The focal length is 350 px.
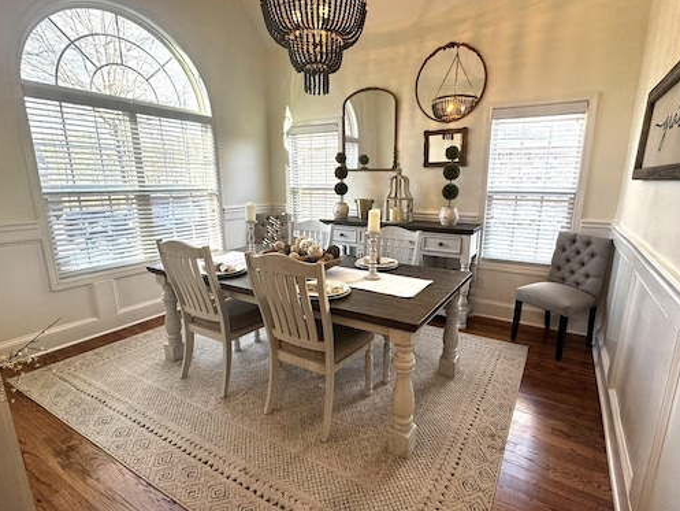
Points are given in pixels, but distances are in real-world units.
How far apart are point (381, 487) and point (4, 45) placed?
3611 millimetres

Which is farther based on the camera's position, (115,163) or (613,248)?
(115,163)

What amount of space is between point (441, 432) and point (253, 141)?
12.4 ft

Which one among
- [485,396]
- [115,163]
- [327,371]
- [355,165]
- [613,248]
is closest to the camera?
[327,371]

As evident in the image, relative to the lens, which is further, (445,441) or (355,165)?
(355,165)

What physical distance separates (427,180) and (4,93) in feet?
10.9

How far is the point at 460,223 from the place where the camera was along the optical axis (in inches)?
132

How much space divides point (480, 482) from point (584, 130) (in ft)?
9.09

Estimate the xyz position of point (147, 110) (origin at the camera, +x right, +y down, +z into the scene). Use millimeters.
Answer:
(-1744, -1325, 3376)

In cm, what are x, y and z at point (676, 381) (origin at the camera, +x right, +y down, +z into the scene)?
(113, 42, 108)

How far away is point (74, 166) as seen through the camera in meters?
2.99

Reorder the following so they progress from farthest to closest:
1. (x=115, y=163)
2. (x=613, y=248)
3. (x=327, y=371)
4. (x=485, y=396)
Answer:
(x=115, y=163) → (x=613, y=248) → (x=485, y=396) → (x=327, y=371)

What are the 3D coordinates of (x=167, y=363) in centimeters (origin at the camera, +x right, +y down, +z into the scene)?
(-125, 80, 267)

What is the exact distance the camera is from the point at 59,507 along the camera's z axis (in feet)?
5.11

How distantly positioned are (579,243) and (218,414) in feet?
9.81

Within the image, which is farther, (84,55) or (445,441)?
(84,55)

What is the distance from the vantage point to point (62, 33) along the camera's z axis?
2.90m

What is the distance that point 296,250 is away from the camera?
6.98ft

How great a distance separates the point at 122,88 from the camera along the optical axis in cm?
323

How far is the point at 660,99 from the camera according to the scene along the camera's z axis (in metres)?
1.75

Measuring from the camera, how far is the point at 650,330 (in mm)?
1443

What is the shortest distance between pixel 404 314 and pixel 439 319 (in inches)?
75.1

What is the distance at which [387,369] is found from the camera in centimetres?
238
